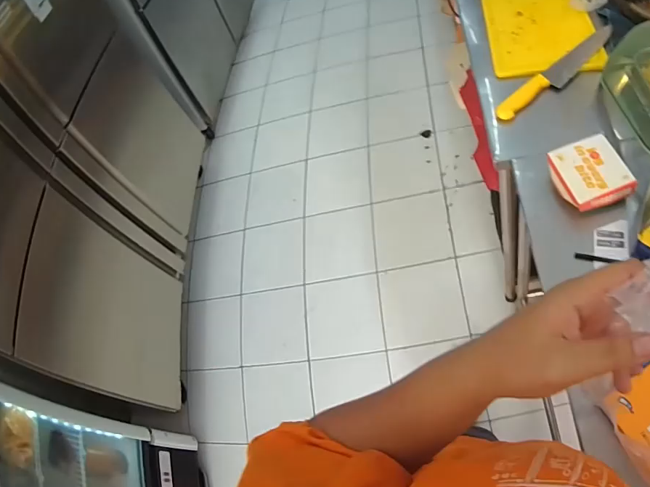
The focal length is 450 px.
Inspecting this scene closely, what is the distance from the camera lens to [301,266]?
1.83 m

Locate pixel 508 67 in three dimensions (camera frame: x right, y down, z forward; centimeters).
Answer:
(35.4, -35.9, 79.3)

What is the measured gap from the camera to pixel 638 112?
0.63 metres

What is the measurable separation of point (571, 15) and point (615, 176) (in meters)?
0.48

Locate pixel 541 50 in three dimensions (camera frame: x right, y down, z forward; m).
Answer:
(0.422, -0.400, 0.771)

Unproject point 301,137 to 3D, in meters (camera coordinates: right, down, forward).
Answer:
(-0.133, -0.504, 2.161)

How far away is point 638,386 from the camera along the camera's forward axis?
0.45 m

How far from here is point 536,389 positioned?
0.22 meters

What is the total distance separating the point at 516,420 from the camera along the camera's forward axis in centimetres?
125.5

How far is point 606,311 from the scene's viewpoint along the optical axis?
21.3 cm

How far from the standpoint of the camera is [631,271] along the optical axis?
204mm

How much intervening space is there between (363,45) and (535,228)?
2.00 m

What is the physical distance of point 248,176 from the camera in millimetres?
2187

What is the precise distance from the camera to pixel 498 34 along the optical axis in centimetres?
85.1
